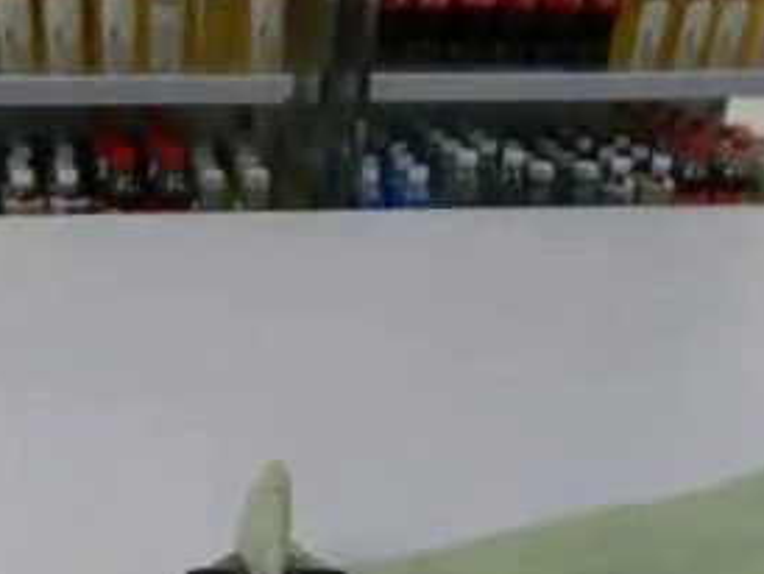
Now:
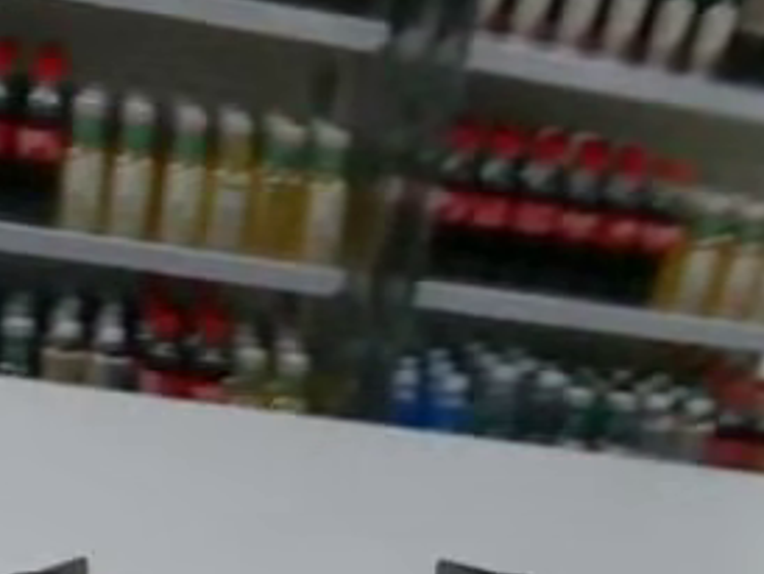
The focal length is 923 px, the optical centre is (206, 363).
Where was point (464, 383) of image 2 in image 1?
[427, 173]
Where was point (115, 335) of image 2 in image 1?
[71, 177]
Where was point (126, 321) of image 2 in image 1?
[80, 161]
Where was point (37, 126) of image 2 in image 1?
out of view
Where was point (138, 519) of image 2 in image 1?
[119, 330]
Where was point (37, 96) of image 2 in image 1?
out of view
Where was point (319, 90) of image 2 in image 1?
out of view
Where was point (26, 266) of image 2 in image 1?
out of view
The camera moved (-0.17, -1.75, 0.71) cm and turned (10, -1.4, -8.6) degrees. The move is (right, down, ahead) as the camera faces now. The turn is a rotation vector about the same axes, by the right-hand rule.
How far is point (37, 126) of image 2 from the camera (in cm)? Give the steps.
Same point in image 1: out of view, so can't triangulate
Depth by eye ≈ 130.9 cm
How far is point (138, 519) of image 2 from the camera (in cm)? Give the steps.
Same point in image 1: (119, 330)
Lens distortion: small
With the camera's turn undone = (119, 330) rotated by (-10, 1.4, 8.6) degrees = (135, 480)
Parallax in y = 480 - 519 = -39 px
Pixels from centre = 480 - 363 = 117 px
Depth = (focal length · move down - pixels from centre · move ahead) / parallax = (923 · (-1.75) - 117 · 0.71) / (-39) = (-1615.25 - 83.07) / (-39) = -1698.32 / (-39) = 43.5 cm
